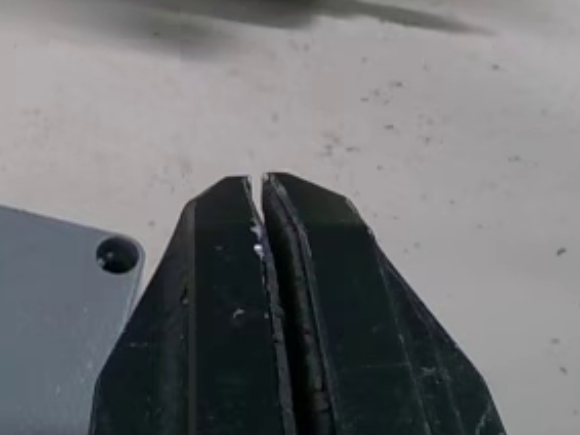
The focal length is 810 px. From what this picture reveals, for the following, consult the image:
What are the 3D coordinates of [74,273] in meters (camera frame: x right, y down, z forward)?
(-0.038, 0.010, 0.139)

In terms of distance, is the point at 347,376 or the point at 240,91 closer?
the point at 347,376

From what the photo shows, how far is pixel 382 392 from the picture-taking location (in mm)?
65

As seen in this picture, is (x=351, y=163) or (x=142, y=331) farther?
(x=351, y=163)

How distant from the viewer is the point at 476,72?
0.932 ft

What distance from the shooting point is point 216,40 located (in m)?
0.26

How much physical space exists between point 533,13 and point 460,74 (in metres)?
0.06

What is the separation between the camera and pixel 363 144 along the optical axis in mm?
251

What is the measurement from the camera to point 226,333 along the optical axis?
68mm

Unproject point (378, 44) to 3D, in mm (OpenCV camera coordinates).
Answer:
(30, -60, 281)

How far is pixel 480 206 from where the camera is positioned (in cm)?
24.7

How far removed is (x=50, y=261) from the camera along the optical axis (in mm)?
139

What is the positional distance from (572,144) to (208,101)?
11.9 cm

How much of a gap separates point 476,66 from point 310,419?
23.9cm

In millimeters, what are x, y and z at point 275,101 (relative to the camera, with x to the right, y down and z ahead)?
(-5, -36, 253)

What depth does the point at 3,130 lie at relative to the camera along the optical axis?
0.728 feet

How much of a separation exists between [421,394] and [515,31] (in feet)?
0.85

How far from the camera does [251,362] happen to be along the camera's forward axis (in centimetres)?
6.6

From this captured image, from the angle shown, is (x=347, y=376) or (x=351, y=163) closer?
(x=347, y=376)

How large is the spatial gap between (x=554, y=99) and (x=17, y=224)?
0.20 meters

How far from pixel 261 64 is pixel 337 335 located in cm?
20.2
